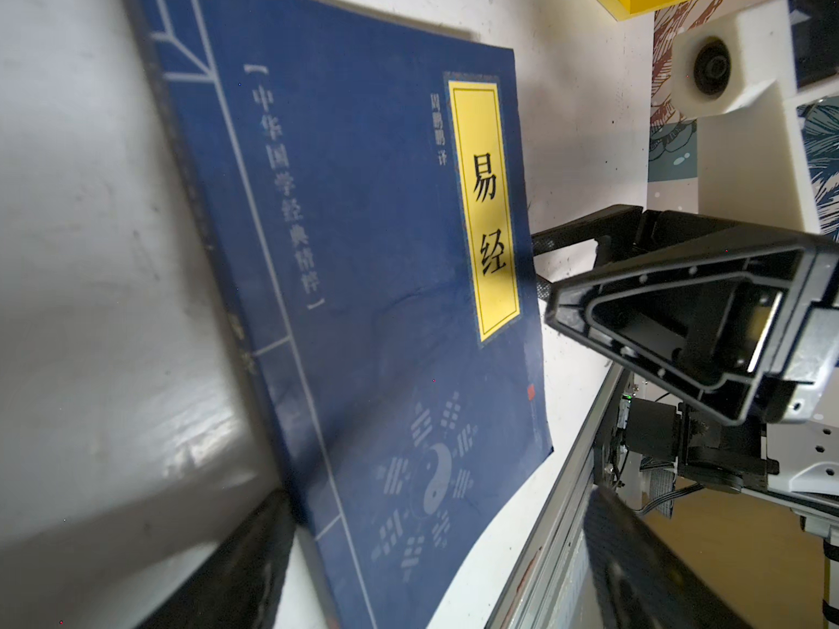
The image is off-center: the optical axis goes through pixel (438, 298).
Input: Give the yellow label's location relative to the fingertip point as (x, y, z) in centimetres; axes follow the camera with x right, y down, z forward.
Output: (1.4, -11.8, 3.9)
